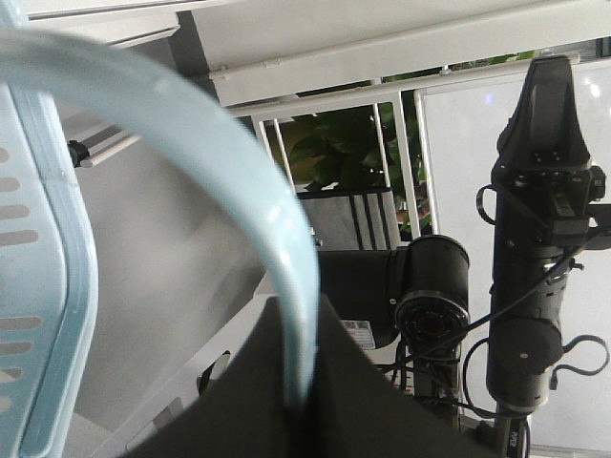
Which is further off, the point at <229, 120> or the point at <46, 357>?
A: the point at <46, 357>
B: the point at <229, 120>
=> A
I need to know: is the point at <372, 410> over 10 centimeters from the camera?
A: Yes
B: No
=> B
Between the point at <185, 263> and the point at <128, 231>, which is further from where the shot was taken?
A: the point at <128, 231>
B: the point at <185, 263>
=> B
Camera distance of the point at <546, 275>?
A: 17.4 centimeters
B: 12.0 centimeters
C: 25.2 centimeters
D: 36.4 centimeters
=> D
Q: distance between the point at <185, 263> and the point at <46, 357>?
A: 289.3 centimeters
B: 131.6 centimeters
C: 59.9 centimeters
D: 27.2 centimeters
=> B
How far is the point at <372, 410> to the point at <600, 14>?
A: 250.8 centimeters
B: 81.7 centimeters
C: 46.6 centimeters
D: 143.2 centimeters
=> D
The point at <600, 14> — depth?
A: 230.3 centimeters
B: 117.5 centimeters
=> B
